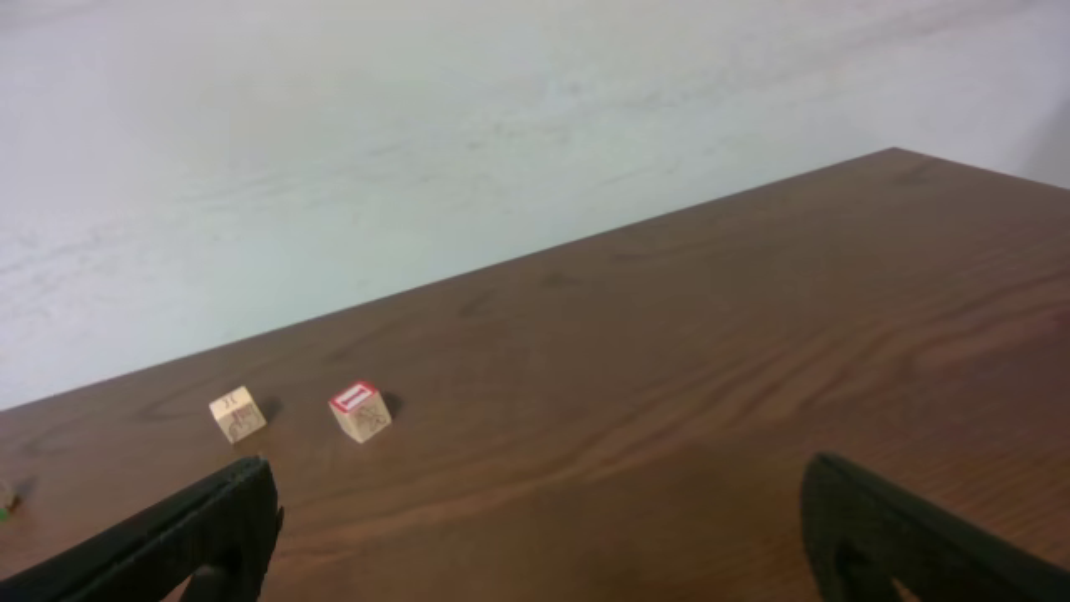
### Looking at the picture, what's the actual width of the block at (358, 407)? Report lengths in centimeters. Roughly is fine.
roughly 3 centimeters

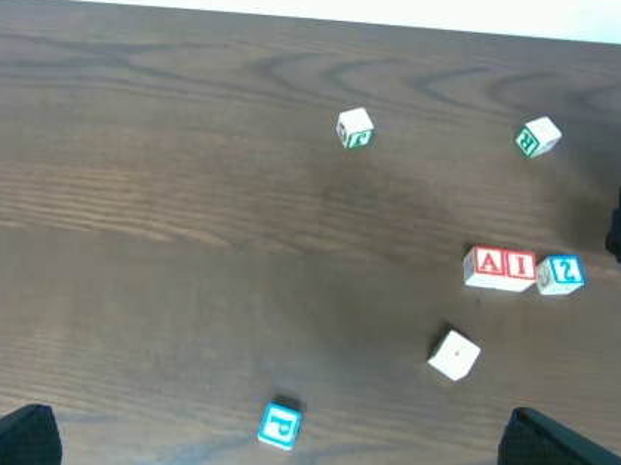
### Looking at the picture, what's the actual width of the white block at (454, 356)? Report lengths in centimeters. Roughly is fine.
roughly 3 centimeters

